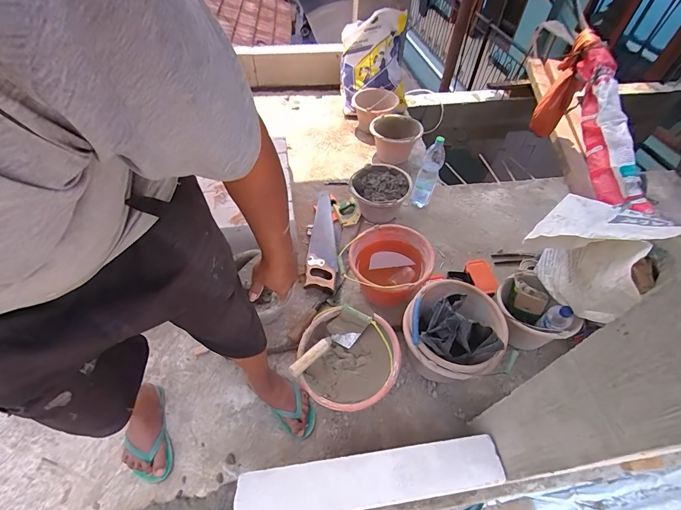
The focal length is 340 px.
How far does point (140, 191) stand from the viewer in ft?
1.460

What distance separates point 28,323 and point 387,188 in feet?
3.931

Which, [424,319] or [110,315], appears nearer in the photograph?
[110,315]

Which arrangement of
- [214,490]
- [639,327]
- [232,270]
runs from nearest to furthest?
[639,327]
[232,270]
[214,490]

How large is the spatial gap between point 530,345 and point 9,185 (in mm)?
1300

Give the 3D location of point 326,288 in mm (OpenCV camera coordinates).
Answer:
(-50, 125, 1255)

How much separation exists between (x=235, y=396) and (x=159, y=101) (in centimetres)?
100.9

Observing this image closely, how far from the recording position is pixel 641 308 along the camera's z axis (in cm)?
42.7

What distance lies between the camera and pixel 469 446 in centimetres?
78.3

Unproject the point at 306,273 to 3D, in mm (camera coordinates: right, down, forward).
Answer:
(-129, 70, 1303)

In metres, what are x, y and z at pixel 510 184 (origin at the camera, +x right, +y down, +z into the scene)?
(0.873, -0.365, 1.751)

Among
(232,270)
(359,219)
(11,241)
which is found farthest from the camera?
(359,219)

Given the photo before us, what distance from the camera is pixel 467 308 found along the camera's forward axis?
3.410ft

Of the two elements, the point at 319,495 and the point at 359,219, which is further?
the point at 359,219

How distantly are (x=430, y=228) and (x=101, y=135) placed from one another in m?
1.457

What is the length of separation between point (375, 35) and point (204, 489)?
2.119 m

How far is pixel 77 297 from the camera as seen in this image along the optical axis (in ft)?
1.563

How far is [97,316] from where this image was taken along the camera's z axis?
0.492 m

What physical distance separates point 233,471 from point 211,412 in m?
0.177

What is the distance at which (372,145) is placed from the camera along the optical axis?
1826mm

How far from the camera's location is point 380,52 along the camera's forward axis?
1.853m

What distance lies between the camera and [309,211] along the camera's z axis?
1.537 meters

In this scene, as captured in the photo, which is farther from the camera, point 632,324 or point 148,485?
point 148,485
